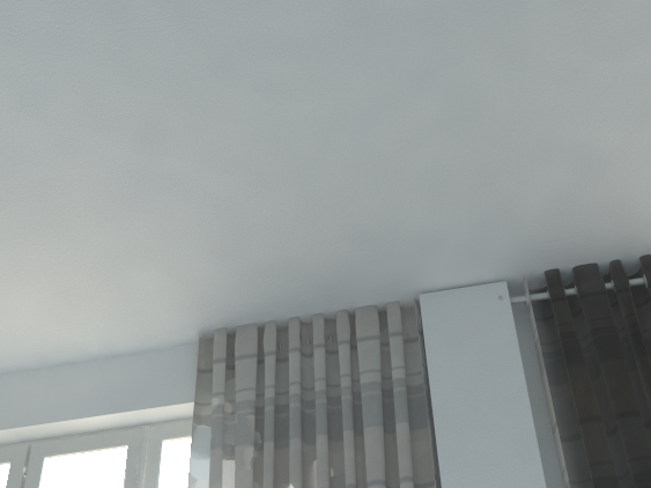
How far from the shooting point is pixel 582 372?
3929mm

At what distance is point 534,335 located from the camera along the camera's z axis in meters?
4.14

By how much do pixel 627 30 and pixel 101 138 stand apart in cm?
186

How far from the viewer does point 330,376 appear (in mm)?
4296

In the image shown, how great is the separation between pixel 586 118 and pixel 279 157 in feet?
3.70

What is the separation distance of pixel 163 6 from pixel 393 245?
1.40 m

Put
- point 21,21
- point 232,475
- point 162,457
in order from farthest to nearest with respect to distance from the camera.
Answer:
point 162,457
point 232,475
point 21,21

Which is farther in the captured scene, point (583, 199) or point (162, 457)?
point (162, 457)

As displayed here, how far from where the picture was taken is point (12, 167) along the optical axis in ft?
12.4

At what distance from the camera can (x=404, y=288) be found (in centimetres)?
436

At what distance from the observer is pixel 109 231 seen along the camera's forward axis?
160 inches

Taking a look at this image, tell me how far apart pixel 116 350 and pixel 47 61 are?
1605mm

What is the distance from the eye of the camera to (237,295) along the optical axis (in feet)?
14.3

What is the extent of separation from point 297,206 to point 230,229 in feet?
0.96

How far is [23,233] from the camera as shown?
4042mm

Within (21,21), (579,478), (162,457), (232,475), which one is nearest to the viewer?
(21,21)

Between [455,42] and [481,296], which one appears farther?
[481,296]

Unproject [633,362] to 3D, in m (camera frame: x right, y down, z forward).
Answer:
(1.21, 0.47, 4.01)

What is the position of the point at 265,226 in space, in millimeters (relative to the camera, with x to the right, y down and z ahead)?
(-237, -71, 4054)

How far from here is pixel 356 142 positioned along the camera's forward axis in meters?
3.74

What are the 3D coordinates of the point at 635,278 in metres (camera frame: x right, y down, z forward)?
(1.32, 0.14, 4.32)

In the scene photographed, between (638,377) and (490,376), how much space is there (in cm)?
57

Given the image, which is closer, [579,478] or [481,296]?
[579,478]
